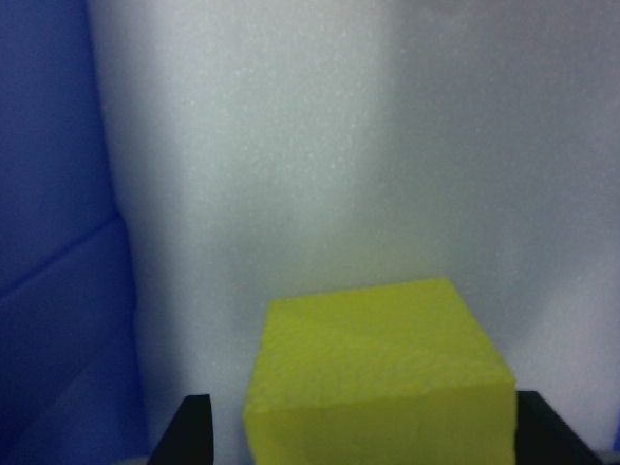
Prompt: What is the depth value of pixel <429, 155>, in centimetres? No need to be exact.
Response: About 15 centimetres.

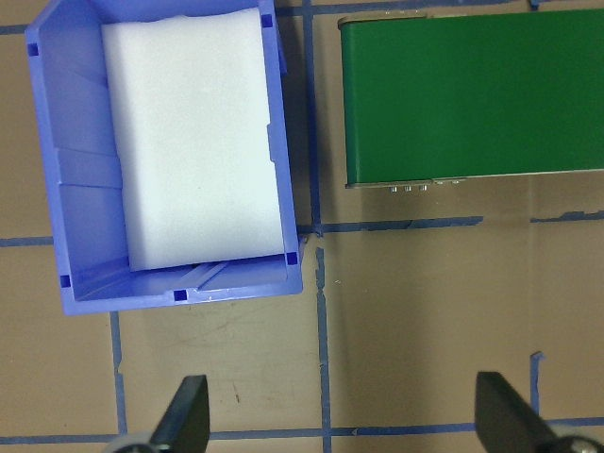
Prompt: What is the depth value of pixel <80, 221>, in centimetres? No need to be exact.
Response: About 38 centimetres.

